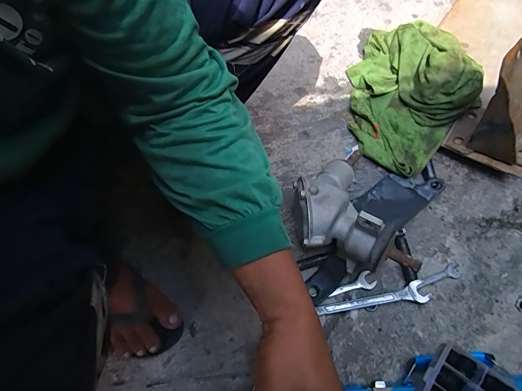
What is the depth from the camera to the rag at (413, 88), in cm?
63.0
